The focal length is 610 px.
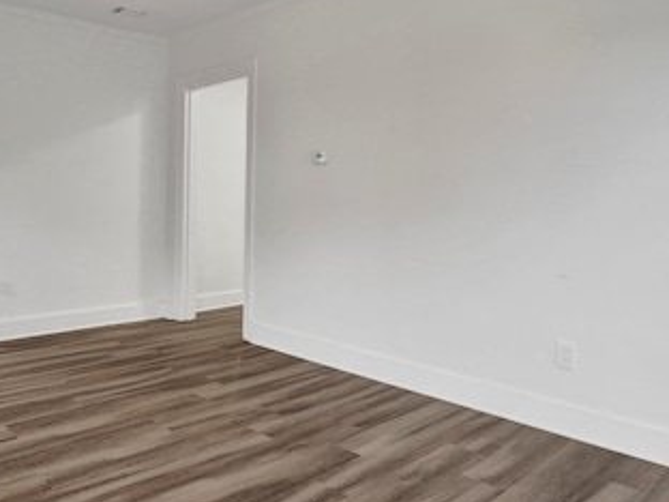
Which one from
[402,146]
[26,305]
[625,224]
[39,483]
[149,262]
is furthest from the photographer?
[149,262]

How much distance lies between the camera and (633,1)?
300 centimetres

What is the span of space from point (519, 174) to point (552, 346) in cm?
88

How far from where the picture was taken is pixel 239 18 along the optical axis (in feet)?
15.2

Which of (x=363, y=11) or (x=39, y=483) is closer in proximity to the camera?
(x=39, y=483)

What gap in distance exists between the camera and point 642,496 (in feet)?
9.15

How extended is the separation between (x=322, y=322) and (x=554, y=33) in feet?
7.42

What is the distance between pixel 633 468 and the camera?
304 cm

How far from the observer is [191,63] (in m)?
5.07

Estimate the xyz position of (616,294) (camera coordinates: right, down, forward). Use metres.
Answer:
(1.26, 0.18, 3.16)

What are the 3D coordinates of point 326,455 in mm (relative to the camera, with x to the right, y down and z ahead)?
(-62, 912, 2883)

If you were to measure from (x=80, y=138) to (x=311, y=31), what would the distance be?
6.96 ft

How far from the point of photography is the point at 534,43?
3285 mm

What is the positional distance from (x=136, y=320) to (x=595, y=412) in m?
3.58

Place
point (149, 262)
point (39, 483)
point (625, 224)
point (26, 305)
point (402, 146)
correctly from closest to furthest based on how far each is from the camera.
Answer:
point (39, 483), point (625, 224), point (402, 146), point (26, 305), point (149, 262)

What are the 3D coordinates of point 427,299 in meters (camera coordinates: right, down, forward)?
(0.51, 0.27, 3.77)

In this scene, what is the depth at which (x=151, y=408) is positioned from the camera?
327cm

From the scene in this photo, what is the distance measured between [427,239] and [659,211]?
1151 mm

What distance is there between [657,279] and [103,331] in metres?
3.80

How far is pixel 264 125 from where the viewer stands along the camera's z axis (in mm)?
4549

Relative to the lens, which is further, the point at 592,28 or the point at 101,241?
the point at 101,241

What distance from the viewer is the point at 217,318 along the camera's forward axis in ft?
18.2

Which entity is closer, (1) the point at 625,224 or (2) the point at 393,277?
(1) the point at 625,224
